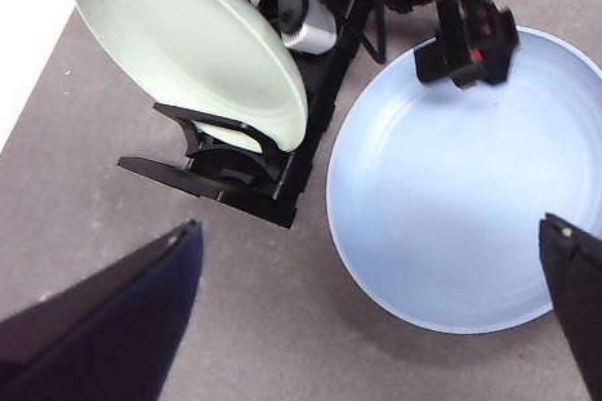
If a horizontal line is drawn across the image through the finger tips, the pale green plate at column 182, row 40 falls above it.
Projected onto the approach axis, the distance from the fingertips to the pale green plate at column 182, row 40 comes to 31.8 cm.
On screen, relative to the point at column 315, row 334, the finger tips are higher.
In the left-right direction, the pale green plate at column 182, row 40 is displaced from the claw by 14.3 cm to the left.
